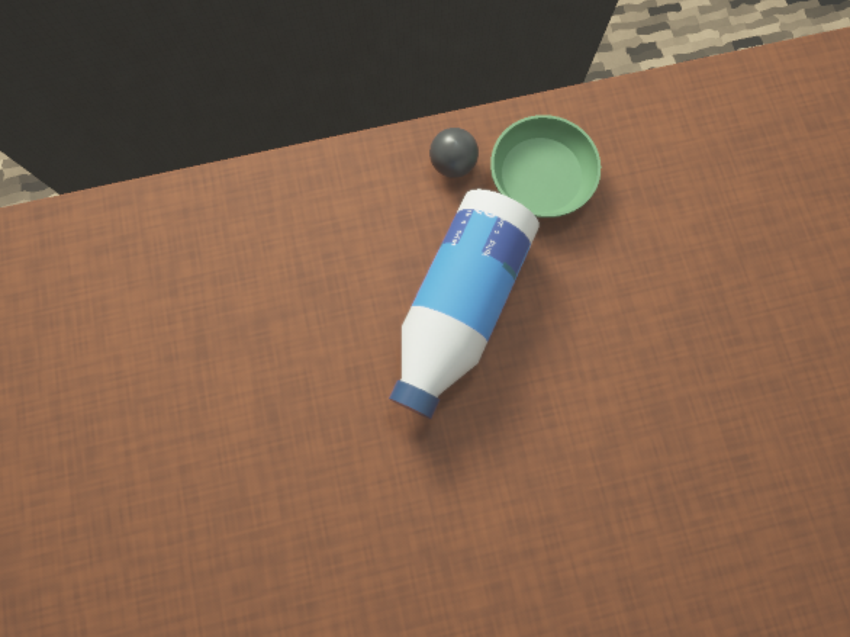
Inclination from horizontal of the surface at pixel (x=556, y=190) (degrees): 0
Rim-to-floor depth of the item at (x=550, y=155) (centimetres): 1.6
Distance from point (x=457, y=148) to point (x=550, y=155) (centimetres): 7.7
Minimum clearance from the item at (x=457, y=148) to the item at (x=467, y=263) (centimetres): 2.1
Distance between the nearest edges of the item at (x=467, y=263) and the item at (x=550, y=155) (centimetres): 0.9
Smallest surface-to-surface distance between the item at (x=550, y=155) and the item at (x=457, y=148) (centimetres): 0.9
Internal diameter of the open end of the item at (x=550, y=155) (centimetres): 7.4
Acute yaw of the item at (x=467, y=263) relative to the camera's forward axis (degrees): 24
